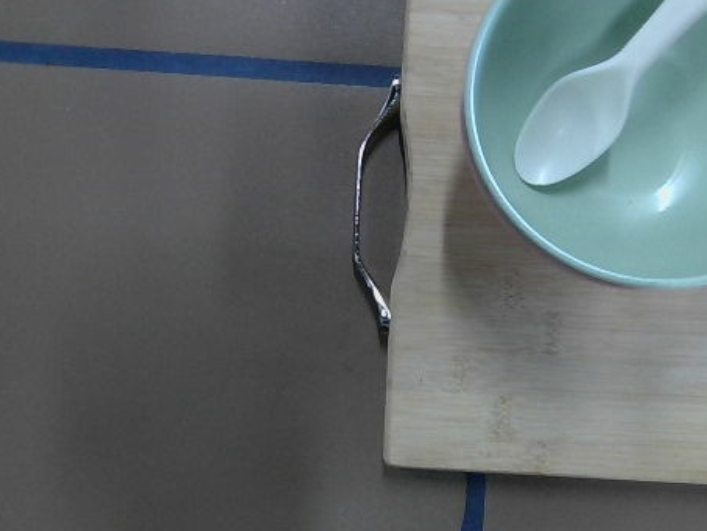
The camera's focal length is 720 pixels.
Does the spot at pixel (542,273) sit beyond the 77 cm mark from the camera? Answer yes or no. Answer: No.
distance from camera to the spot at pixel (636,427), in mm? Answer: 315 mm.
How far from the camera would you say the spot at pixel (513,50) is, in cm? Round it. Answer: 28 cm.
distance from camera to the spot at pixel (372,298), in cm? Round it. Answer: 33 cm.
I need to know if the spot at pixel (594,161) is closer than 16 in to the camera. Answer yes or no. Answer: Yes.
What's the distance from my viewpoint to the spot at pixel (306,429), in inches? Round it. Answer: 13 in.
